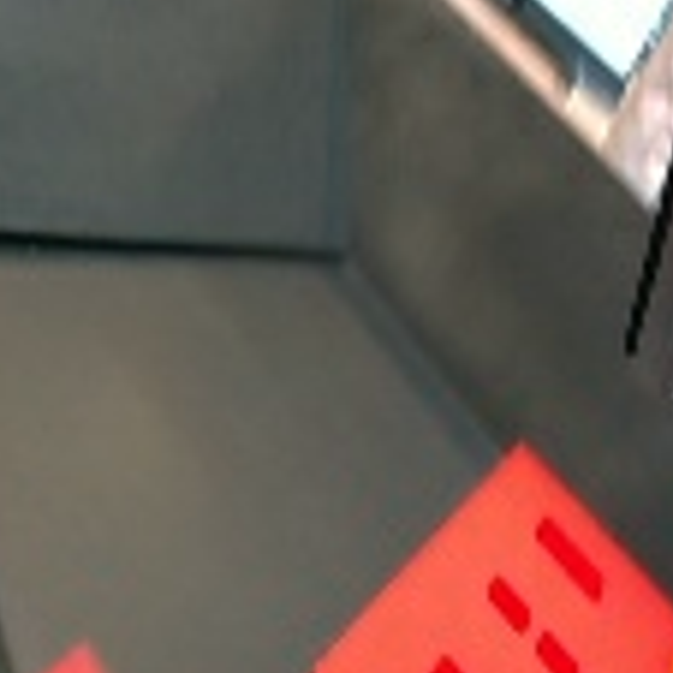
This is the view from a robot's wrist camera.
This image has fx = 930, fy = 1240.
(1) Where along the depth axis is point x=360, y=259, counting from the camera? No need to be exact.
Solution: Roughly 25 inches from the viewpoint.
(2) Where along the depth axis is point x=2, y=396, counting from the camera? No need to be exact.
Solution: Roughly 14 inches from the viewpoint.
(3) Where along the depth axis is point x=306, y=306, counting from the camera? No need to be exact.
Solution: Roughly 22 inches from the viewpoint.
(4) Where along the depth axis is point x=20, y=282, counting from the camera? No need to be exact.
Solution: Roughly 16 inches from the viewpoint.
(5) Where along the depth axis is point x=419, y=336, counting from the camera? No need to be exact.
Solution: Roughly 24 inches from the viewpoint.
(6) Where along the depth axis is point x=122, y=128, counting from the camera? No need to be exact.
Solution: Roughly 19 inches from the viewpoint.
